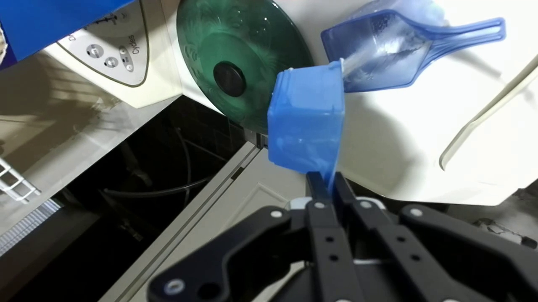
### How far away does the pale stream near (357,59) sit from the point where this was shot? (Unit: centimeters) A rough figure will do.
27 cm

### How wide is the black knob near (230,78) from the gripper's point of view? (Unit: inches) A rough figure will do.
2 in

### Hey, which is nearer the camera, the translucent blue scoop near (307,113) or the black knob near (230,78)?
the translucent blue scoop

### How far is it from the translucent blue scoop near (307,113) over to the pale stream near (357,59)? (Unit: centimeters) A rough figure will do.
14 cm

